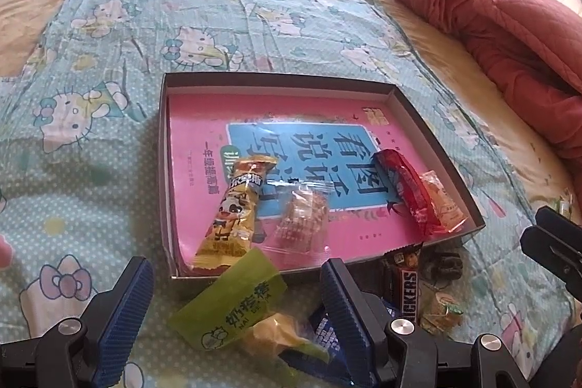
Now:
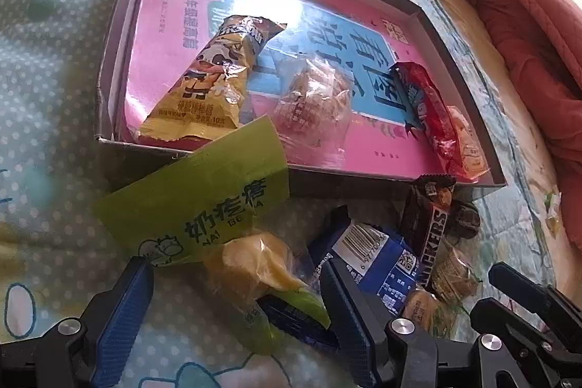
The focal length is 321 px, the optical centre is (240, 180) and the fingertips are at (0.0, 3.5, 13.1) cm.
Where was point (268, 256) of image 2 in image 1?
[280, 328]
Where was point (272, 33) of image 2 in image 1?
[269, 169]
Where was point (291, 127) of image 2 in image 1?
[286, 243]
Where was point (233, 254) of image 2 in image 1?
[259, 331]
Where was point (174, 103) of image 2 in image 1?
[210, 244]
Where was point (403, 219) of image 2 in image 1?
[382, 283]
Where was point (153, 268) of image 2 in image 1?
[213, 349]
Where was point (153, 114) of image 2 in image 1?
[198, 252]
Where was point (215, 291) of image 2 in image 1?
[253, 354]
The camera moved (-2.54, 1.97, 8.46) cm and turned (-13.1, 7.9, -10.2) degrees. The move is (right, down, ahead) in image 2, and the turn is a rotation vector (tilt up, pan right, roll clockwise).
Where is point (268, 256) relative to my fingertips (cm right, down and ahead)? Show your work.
In image 1: (280, 328)
Lens distortion: large, but it mostly cancels out here
Without the rotation = (280, 328) rotated by (13.1, -7.9, 10.2) degrees = (216, 247)
Disparity in x = 216 - 268 = -52 px
Pixels from centre = 216 - 240 = -24 px
Depth = (focal length × move right - pixels from centre × move ahead) / disparity = (321 × (-2.54) - (-24) × 8.46) / (-52) = (-815.34 - (-203.04)) / (-52) = -612.3 / (-52) = 11.8 cm
Right of the camera = (x - centre x) × depth / focal length = (268 - 240) × 11.8 / 321 = 1.0 cm
Down from the camera = (y - centre y) × depth / focal length = (256 - 180) × 11.8 / 321 = 2.8 cm
Offset = (right, down, depth) - fingertips = (1.0, 2.8, 11.8) - (0.0, 3.5, 13.1) = (1.0, -0.7, -1.3) cm
Between the fingers? yes
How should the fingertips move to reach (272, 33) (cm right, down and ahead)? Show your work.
In image 1: (269, 169)
Lens distortion: too large to triangulate
Estimated depth ≈ 18.0 cm
Right of the camera ≈ 2.0 cm
Down from the camera ≈ -9.0 cm
Offset = (right, down, depth) - fingertips = (2.0, -9.0, 18.0) - (0.0, 3.5, 13.1) = (2.0, -12.5, 4.9) cm
Between the fingers? no
